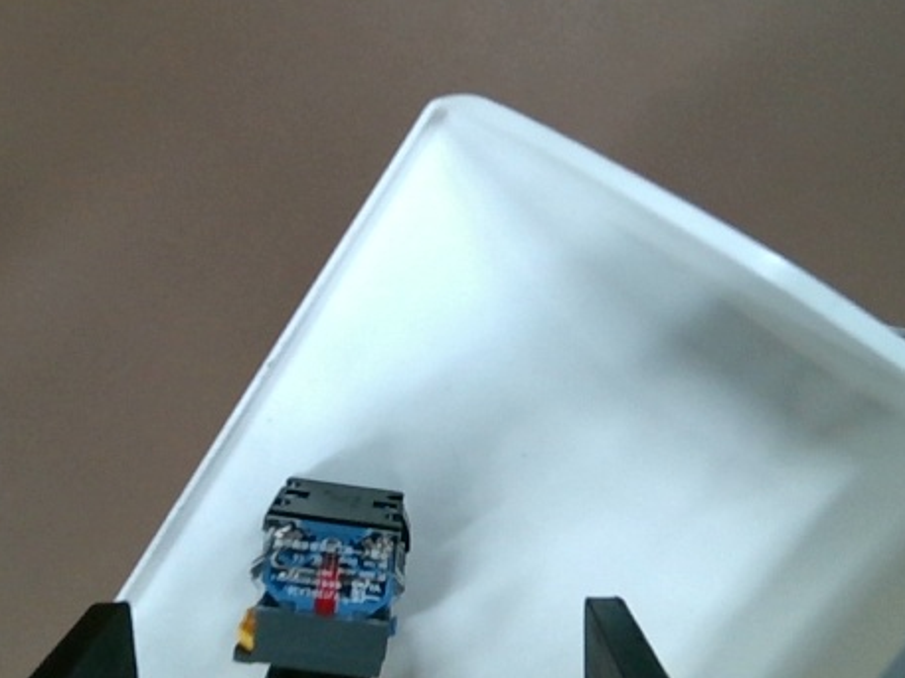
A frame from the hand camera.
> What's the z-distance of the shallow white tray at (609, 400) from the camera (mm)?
209 millimeters or so.
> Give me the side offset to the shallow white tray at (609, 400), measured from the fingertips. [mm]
Probably 66 millimeters to the right.
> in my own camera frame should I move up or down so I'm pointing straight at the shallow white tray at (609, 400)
It has to go up to point at the shallow white tray at (609, 400).
